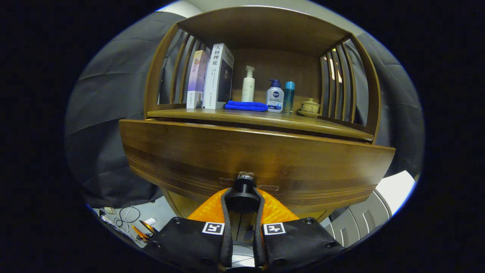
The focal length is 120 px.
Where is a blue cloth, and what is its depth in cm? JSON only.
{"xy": [236, 105], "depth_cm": 38.7}
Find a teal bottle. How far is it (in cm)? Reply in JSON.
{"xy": [290, 84], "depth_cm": 42.6}
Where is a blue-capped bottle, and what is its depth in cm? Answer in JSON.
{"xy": [275, 94], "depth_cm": 42.8}
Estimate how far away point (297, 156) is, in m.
0.131
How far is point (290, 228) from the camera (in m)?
0.059
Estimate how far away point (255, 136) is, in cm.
12.9
